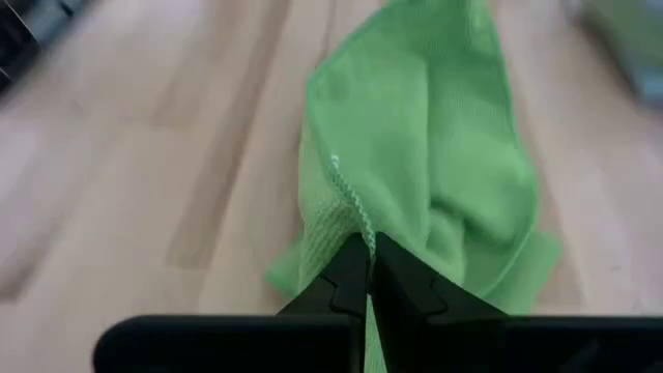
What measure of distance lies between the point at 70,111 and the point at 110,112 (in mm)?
27

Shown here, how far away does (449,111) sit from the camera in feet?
0.737

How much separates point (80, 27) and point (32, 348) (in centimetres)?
27.3

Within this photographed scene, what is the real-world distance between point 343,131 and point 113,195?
153mm

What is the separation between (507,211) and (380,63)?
0.393ft

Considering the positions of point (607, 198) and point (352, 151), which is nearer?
point (352, 151)

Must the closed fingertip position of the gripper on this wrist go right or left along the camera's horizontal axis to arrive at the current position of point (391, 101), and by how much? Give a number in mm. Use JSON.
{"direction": "right", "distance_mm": 24}

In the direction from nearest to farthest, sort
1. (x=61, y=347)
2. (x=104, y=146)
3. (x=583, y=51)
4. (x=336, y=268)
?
(x=336, y=268) → (x=61, y=347) → (x=104, y=146) → (x=583, y=51)

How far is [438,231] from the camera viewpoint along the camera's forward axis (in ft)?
0.631

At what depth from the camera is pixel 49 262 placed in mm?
188

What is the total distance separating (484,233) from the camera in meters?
0.198

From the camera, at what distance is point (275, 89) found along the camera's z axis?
0.923 feet

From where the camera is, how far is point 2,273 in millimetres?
183

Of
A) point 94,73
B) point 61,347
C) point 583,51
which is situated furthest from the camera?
point 583,51

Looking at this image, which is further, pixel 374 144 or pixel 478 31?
pixel 478 31

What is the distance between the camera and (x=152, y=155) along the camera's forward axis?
9.19 inches

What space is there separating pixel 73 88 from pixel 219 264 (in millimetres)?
193

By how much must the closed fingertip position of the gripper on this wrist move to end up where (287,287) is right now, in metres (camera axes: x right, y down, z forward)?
(-0.036, 0.036, 0.080)

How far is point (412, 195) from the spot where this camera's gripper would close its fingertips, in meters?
0.080

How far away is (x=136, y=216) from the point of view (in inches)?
8.21

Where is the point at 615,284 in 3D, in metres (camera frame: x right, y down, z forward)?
(0.183, 0.061, 0.216)

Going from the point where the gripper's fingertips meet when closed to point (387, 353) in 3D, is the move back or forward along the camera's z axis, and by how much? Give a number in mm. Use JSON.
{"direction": "back", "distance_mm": 27}

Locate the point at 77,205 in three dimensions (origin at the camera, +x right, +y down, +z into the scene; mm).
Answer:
(-160, 10, 208)

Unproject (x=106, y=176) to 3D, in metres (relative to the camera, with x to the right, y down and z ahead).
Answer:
(-0.150, -0.009, 0.221)

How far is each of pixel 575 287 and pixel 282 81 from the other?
0.861 feet

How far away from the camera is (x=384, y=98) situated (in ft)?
0.662

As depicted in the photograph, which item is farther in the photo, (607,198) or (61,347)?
(607,198)
